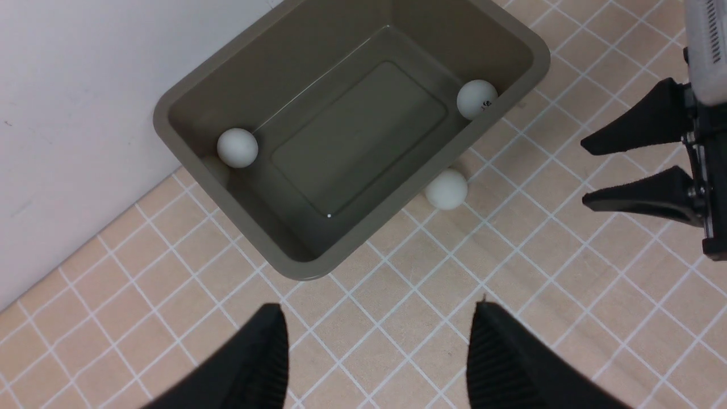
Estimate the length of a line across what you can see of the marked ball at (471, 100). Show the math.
Physical size ≈ 3.8 cm
Endpoints: (460, 112), (489, 83)
Apparent size = sqrt((489 - 460)^2 + (112 - 83)^2) = 41 px
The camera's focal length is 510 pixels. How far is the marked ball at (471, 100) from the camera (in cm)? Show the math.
Distance from the camera = focal length * physical size / apparent size = 510 * 3.8 / 41 = 47.3 cm
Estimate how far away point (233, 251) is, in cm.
49.0
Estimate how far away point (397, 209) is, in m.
0.413
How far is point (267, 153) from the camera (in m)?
0.526
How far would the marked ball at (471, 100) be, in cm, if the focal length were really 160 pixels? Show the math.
Distance from the camera = focal length * physical size / apparent size = 160 * 3.8 / 41 = 14.8 cm
